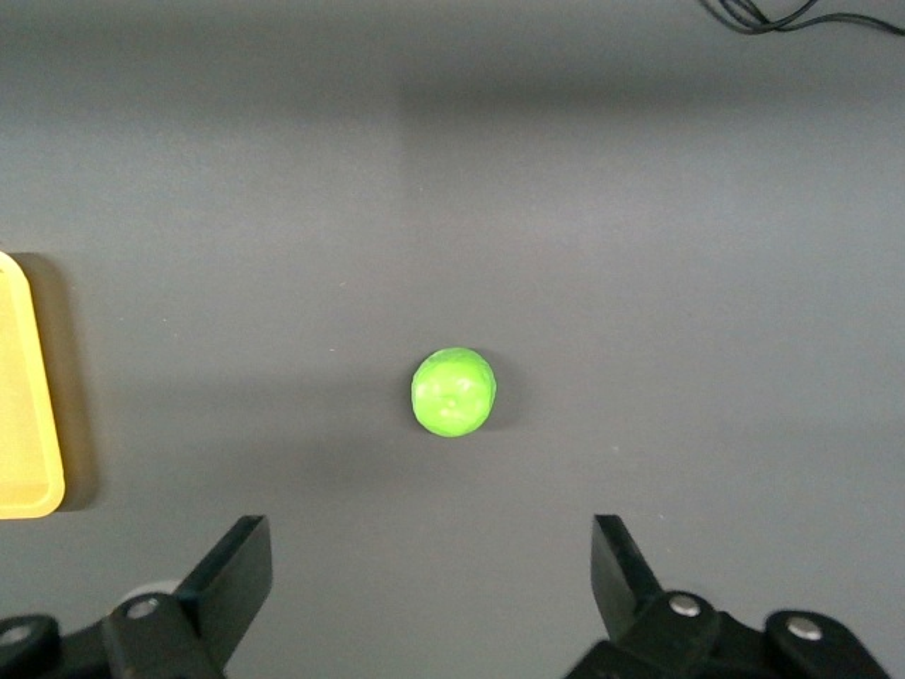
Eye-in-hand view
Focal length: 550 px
Operator: Estimate the distance between the camera and the small bright green round apple. [centimetres] Return JSON.
Robot: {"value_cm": 45.6}
Operator: would the small bright green round apple be more than 20 cm across
Return JSON.
Robot: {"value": false}
